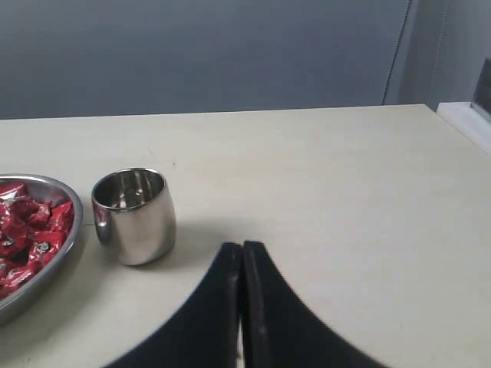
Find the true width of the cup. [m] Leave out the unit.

0.071

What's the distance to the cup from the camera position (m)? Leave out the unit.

0.328

